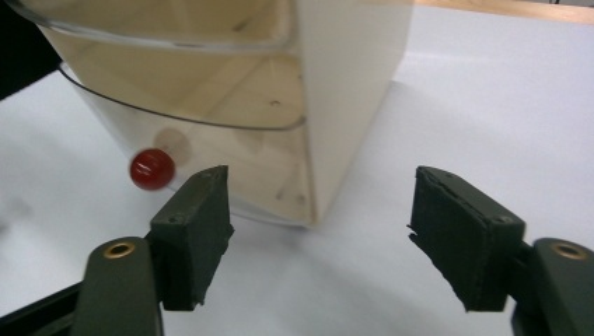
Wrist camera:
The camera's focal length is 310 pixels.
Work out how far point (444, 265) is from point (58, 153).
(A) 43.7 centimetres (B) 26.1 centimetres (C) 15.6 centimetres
B
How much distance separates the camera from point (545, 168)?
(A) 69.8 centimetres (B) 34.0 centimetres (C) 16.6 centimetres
C
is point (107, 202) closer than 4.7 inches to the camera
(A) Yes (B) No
B
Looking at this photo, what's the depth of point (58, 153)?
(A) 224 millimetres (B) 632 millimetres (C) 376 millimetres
A
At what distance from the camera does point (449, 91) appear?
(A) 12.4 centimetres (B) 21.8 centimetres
B
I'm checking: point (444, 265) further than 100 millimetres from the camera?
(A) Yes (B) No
B
